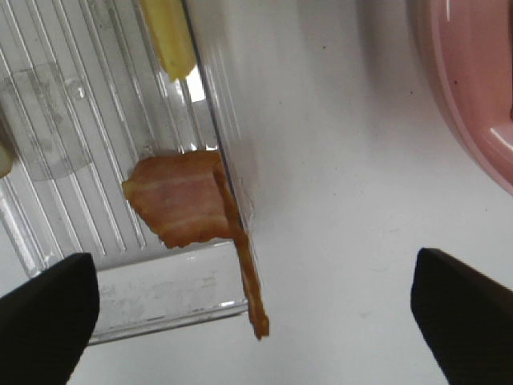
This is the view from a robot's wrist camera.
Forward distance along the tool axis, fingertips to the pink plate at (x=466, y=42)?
81 millimetres
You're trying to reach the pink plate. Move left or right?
Right
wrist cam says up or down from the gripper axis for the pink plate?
Up
